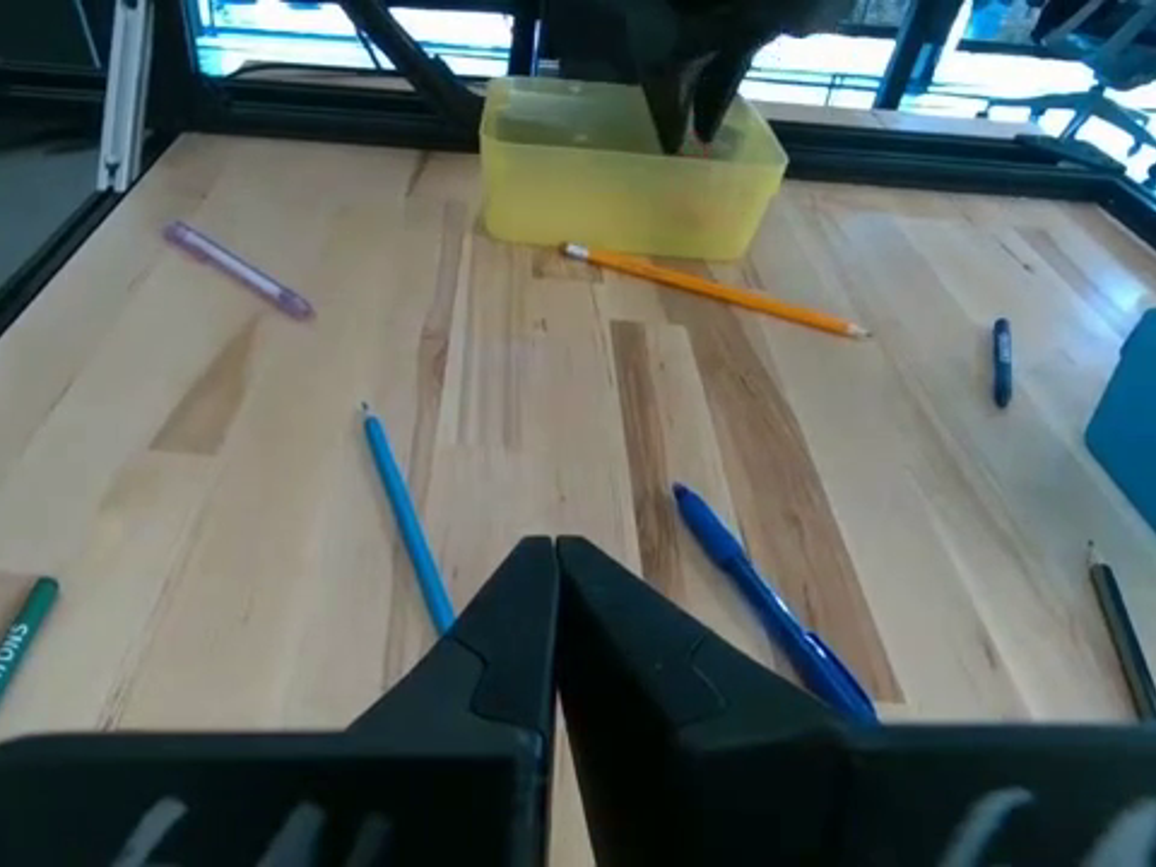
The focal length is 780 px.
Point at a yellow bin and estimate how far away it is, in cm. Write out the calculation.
Location: (586, 189)
Edges: (482, 155), (780, 183)
Size in pixels = √((780 − 482)² + (183 − 155)²) = 299 px
Actual size ≈ 17.7 cm
Depth = focal length × actual size / size in pixels = 780 × 17.7 / 299 = 46.2 cm
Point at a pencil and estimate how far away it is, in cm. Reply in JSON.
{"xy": [634, 266], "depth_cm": 47.5}
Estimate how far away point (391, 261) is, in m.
0.471
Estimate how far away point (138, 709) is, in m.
0.250
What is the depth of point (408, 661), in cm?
27.0
